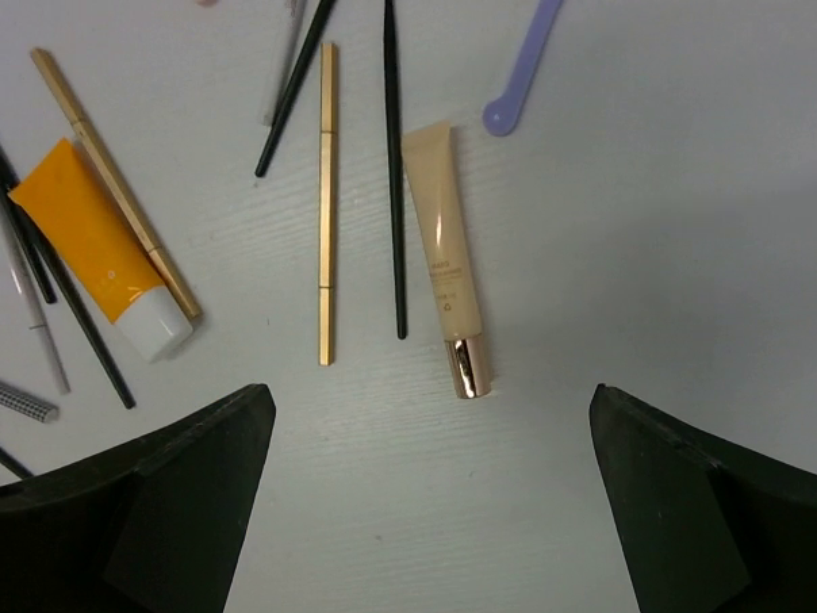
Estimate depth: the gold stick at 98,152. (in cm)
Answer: 26.4 cm
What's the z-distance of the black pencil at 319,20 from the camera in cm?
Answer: 24.0 cm
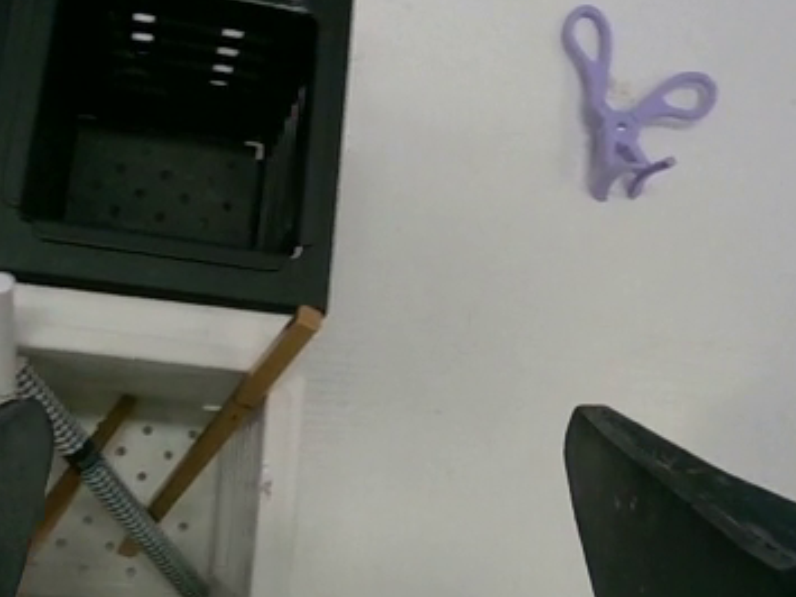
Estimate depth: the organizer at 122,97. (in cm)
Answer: 32.2 cm
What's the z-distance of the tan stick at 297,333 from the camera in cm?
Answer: 21.6 cm
